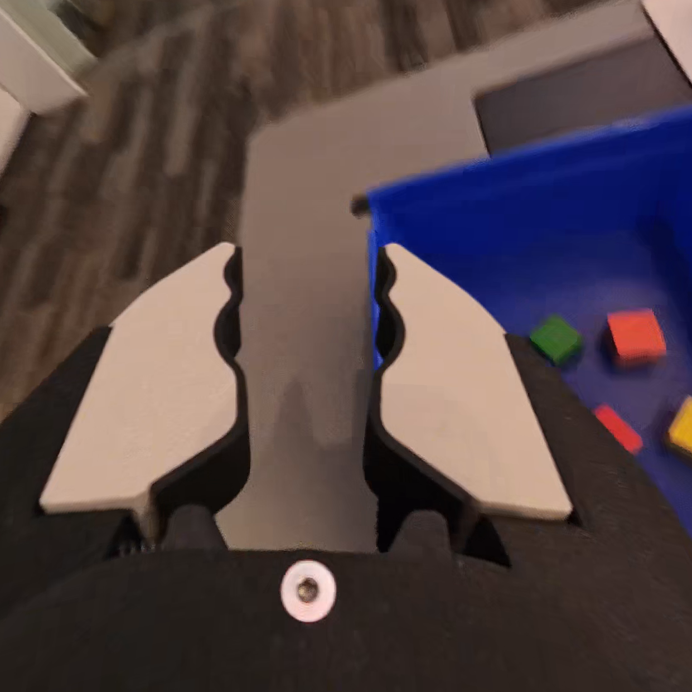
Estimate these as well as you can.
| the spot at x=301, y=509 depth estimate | 36.0 centimeters |
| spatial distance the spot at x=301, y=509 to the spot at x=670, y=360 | 27.2 centimeters |
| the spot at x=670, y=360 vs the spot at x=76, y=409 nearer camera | the spot at x=76, y=409 |
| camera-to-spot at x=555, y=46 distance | 42.8 centimeters |
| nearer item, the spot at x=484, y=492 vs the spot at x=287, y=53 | the spot at x=484, y=492 |
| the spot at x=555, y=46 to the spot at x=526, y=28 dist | 128.4 centimeters |
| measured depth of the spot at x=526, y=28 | 139.1 centimeters |
